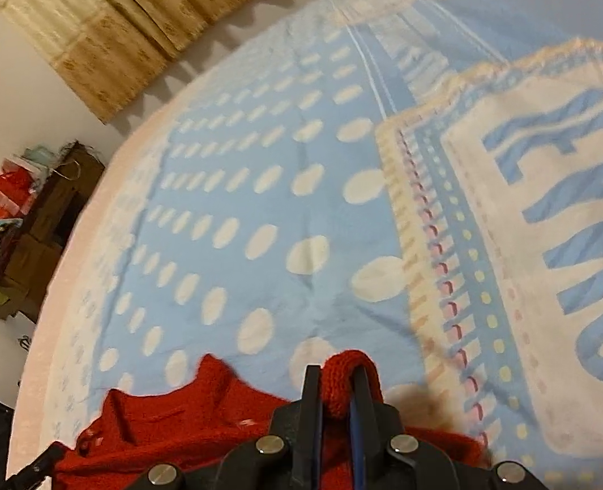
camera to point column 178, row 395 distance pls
about 213 mm
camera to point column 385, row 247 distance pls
about 181 mm
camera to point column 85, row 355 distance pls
about 356 mm
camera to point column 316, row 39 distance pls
about 486 mm
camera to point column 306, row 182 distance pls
about 258 mm
